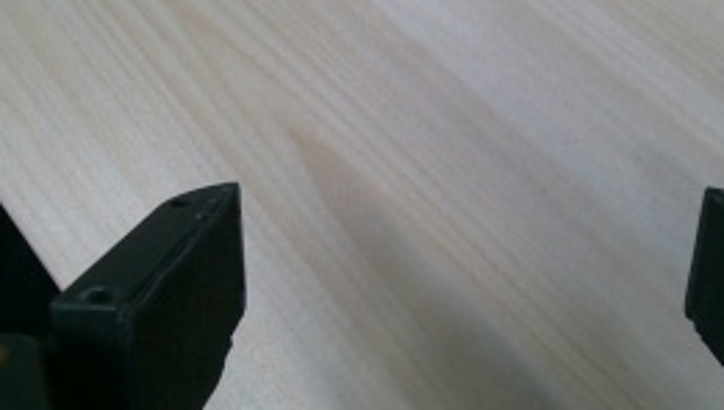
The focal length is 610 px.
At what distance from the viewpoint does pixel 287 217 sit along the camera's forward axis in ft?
0.485

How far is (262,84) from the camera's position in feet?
0.519

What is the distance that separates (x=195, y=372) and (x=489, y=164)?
85 mm

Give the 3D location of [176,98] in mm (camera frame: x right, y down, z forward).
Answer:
(-49, -28, 162)

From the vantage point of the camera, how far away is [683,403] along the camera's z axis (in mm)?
120

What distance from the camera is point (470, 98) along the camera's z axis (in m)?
0.146

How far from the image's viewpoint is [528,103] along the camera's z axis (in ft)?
0.467

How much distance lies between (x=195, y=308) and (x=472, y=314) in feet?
0.234

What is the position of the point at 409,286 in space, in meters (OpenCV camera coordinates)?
(0.011, 0.018, 0.138)

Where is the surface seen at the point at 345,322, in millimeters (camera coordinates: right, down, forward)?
(-3, 26, 139)

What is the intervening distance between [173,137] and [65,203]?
0.032m

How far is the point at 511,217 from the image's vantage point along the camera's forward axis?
0.137m

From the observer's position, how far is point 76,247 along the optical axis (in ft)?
0.513

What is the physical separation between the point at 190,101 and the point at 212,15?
2.6 cm

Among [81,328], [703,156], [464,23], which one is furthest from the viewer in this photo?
[464,23]

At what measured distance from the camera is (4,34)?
0.178 meters

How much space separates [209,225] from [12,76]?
0.124 meters

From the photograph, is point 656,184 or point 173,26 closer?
point 656,184

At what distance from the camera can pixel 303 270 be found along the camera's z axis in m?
0.144

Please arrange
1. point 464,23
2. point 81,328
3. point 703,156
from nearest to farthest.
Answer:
point 81,328 < point 703,156 < point 464,23

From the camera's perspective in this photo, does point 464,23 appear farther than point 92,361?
Yes

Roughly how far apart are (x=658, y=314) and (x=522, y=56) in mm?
68

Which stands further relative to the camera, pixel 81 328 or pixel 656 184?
pixel 656 184
